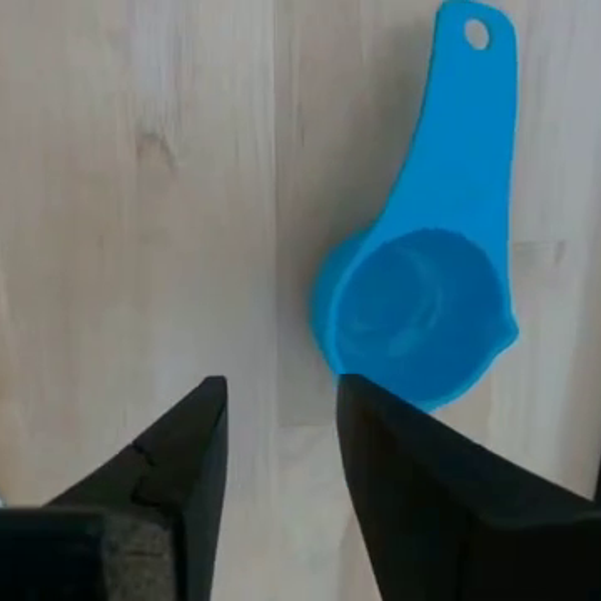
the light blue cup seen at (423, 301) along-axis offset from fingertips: 83 mm
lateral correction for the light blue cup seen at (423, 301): Right
